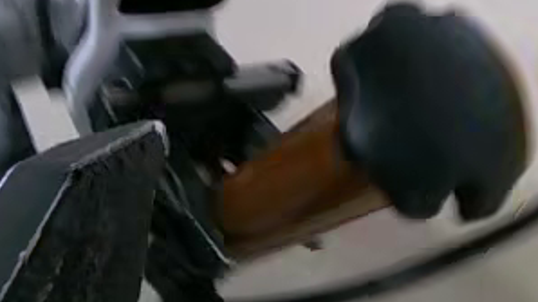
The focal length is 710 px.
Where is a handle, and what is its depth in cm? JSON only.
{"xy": [300, 188], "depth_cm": 20.1}
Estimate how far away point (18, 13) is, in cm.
31.5
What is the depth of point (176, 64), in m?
0.262
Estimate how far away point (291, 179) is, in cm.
20.3
